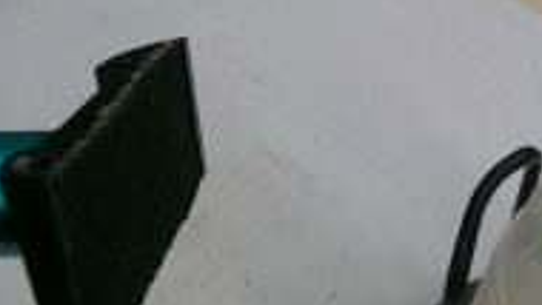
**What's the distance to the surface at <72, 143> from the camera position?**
about 7.5 cm

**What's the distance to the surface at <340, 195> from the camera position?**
about 36.2 cm

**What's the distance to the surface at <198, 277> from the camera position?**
about 33.8 cm

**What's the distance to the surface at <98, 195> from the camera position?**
about 7.8 cm

